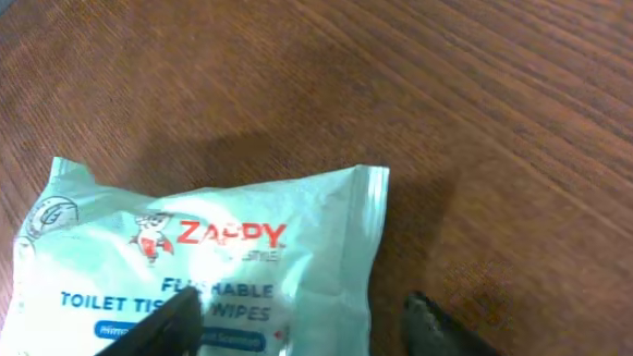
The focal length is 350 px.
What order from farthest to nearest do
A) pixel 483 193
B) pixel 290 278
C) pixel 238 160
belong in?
pixel 238 160 > pixel 483 193 > pixel 290 278

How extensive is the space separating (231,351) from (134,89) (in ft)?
0.446

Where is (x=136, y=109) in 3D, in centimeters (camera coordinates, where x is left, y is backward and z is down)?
(8.6, -16.4, -3.3)

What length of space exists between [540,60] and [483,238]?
0.063 m

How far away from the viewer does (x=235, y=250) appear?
0.304 feet

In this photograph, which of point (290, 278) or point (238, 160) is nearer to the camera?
point (290, 278)

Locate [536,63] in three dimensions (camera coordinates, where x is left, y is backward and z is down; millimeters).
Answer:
(-73, -120, -38)

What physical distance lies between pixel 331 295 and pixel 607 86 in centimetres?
10.6

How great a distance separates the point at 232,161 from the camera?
5.58 inches

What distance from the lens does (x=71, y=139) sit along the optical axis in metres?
0.171

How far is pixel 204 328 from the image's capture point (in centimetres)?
9.0

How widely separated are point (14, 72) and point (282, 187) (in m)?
0.208

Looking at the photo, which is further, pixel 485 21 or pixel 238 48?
pixel 238 48

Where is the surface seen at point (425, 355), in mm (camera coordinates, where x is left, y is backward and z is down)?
(-24, -80, 40)

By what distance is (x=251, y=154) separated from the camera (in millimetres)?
141

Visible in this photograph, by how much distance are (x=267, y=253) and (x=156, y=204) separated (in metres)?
0.038

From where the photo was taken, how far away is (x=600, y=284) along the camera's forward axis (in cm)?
9.9

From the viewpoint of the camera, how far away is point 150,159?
0.504ft

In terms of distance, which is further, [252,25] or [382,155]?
[252,25]

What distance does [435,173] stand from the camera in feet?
0.391

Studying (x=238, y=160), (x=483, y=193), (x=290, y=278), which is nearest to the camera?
(x=290, y=278)

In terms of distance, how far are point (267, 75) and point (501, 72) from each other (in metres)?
0.088

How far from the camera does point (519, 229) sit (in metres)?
0.108
